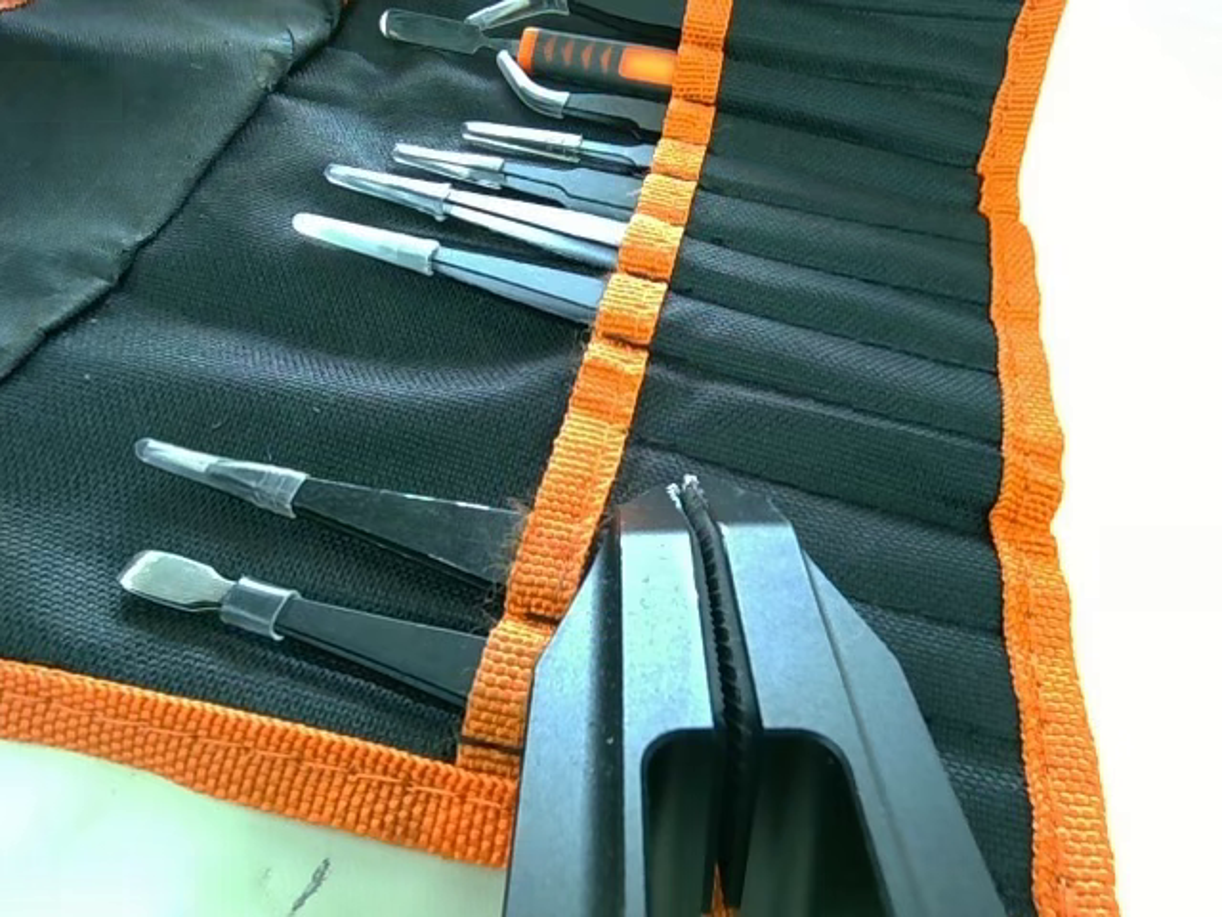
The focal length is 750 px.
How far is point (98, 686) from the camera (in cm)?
9.0
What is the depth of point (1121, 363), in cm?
12.4
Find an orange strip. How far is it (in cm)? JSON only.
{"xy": [587, 449], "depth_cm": 11.2}
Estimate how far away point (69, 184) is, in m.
0.133
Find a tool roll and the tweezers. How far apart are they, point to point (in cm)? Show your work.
Tool roll: at (821, 367), depth ~ 12.2 cm
Tweezers: at (583, 237), depth ~ 13.4 cm
Difference across the image ~ 4.7 cm
Depth difference = 13.4 - 12.2 = 1.2 cm
Distance = sqrt(difference across the image**2 + depth difference**2) = sqrt(4.7**2 + 1.2**2) = 4.9 cm
